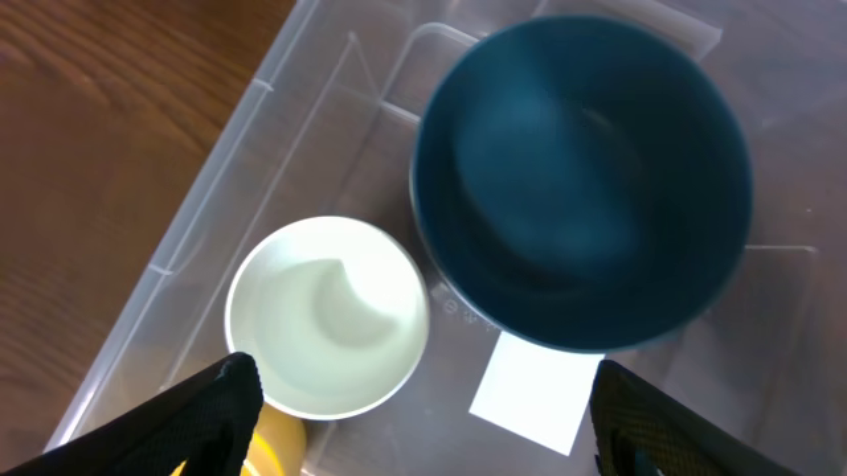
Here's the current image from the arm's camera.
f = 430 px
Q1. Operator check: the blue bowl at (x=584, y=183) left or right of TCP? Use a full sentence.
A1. The blue bowl at (x=584, y=183) is positioned to the gripper's right.

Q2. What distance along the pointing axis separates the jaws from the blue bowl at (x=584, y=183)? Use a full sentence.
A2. Along where the gripper points, the separation between its tips and the blue bowl at (x=584, y=183) is 19.3 cm.

